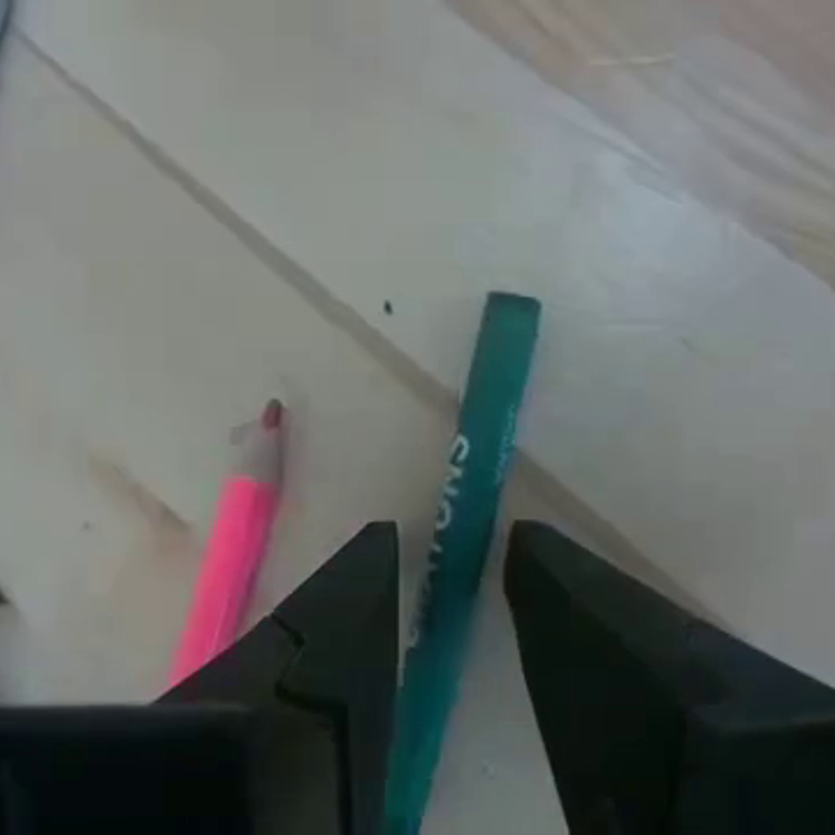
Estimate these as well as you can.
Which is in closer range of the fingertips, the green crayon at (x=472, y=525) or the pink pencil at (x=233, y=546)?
The closer one is the green crayon.

